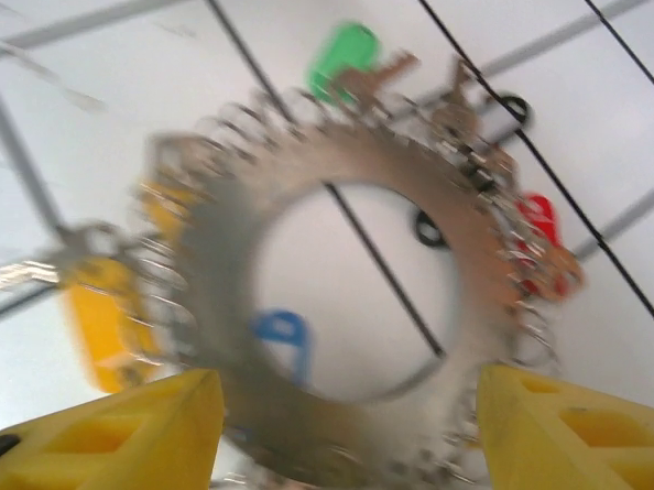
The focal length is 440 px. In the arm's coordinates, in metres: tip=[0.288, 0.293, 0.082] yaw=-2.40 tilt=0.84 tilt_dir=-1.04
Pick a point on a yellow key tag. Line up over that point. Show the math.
Yellow key tag: pixel (104, 300)
Spot straight below the gripper: (305, 390)
Error right in the picture ~ -0.072 m
Error up in the picture ~ 0.031 m
Picture right, in the arm's axes = (cos(yaw), sin(yaw)) = (cos(-2.40), sin(-2.40)) = (-0.737, -0.675)
Picture up, in the arm's axes = (-sin(yaw), cos(yaw)) = (0.675, -0.737)
Move = error right * picture right + error up * picture up = -0.072 * (-0.737, -0.675) + 0.031 * (0.675, -0.737) = (0.074, 0.026) m
New position = tip + move = (0.288, 0.293) + (0.074, 0.026) = (0.362, 0.319) m
Length of the move = sqrt(0.074**2 + 0.026**2) = 0.078 m
Lined up before moving (within 0.02 m)? 0.078 >= 0.02, so no
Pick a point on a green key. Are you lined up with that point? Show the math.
Green key: pixel (353, 44)
Spot straight below the gripper: (305, 390)
Error right in the picture ~ 0.019 m
Error up in the picture ~ 0.154 m
Picture right, in the arm's axes = (cos(yaw), sin(yaw)) = (cos(-2.40), sin(-2.40)) = (-0.737, -0.675)
Picture up, in the arm's axes = (-sin(yaw), cos(yaw)) = (0.675, -0.737)
Move = error right * picture right + error up * picture up = 0.019 * (-0.737, -0.675) + 0.154 * (0.675, -0.737) = (0.090, -0.126) m
New position = tip + move = (0.288, 0.293) + (0.090, -0.126) = (0.378, 0.167) m
Length of the move = sqrt(0.090**2 + (-0.126)**2) = 0.155 m
Lined up (within 0.02 m)? 0.155 >= 0.02, so no
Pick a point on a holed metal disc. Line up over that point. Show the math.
Holed metal disc: pixel (316, 441)
Spot straight below the gripper: (305, 390)
Error right in the picture ~ 0.004 m
Error up in the picture ~ -0.016 m
Picture right, in the arm's axes = (cos(yaw), sin(yaw)) = (cos(-2.40), sin(-2.40)) = (-0.737, -0.675)
Picture up, in the arm's axes = (-sin(yaw), cos(yaw)) = (0.675, -0.737)
Move = error right * picture right + error up * picture up = 0.004 * (-0.737, -0.675) + (-0.016) * (0.675, -0.737) = (-0.014, 0.009) m
New position = tip + move = (0.288, 0.293) + (-0.014, 0.009) = (0.274, 0.302) m
Length of the move = sqrt((-0.014)**2 + 0.009**2) = 0.017 m
Lined up before moving (within 0.02 m)? 0.017 < 0.02, so yes
